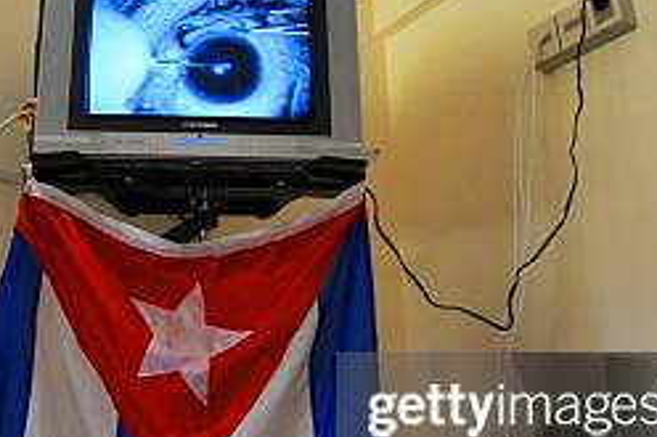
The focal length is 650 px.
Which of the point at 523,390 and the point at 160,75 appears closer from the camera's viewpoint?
the point at 160,75

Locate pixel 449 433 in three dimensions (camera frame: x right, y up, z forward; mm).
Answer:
(244, -474, 1482)

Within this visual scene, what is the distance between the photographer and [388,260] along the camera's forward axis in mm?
1754

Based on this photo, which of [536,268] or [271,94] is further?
[536,268]

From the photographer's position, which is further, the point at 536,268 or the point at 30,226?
the point at 536,268

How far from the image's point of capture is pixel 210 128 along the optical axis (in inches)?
40.2

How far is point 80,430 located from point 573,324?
3.14ft

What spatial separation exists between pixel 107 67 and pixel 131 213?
27 centimetres

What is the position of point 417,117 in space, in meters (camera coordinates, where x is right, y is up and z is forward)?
(0.21, 0.26, 1.84)

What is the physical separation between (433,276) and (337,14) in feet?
2.39

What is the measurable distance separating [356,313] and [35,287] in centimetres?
52

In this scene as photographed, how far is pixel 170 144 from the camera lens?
39.1 inches

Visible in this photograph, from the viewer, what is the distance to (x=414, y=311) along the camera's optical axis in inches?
66.9

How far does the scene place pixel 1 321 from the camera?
90cm

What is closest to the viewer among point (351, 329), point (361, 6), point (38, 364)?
point (38, 364)

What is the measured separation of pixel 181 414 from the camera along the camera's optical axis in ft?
3.15

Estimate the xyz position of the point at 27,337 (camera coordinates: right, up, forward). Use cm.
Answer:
(-46, -18, 91)

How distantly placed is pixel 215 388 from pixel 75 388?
0.22 meters

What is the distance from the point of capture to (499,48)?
1677mm

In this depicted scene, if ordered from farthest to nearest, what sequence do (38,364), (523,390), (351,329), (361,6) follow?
(361,6) > (523,390) > (351,329) > (38,364)

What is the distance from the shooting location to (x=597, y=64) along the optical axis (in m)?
1.49

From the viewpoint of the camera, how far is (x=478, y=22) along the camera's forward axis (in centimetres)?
176

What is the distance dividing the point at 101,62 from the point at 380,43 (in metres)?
1.15
